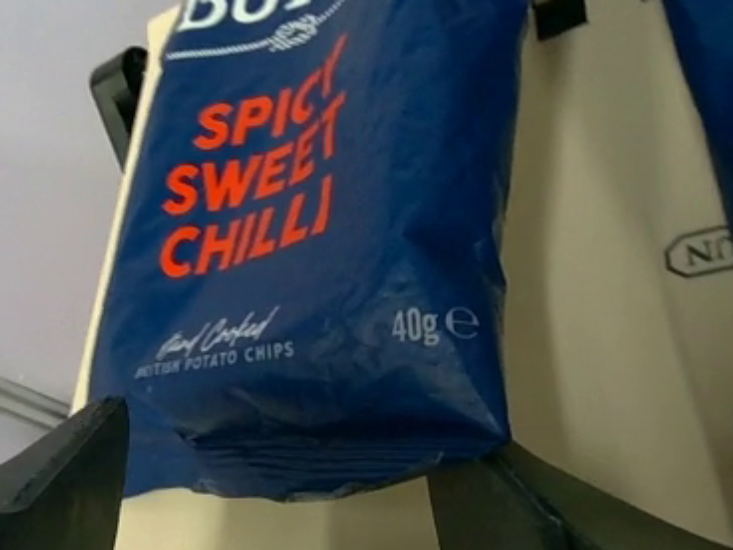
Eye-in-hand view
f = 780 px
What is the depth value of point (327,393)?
Point (327,393) sits about 11.1 cm away.

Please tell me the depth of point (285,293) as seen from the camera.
Estimated at 12.8 cm.

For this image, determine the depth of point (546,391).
Around 15.7 cm.

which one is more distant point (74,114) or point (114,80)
That's point (74,114).

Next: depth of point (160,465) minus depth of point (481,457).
4.9 cm behind.

